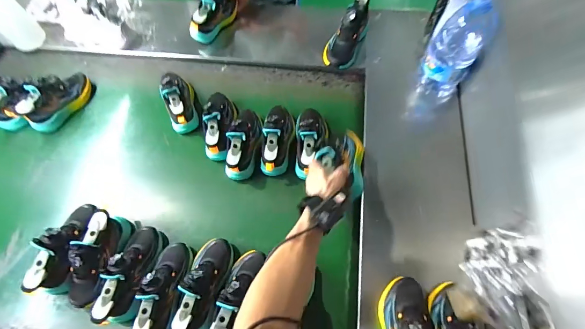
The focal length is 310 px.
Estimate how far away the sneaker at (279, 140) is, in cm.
76.8
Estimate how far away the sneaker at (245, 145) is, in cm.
76.3
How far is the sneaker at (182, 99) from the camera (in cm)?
81.0
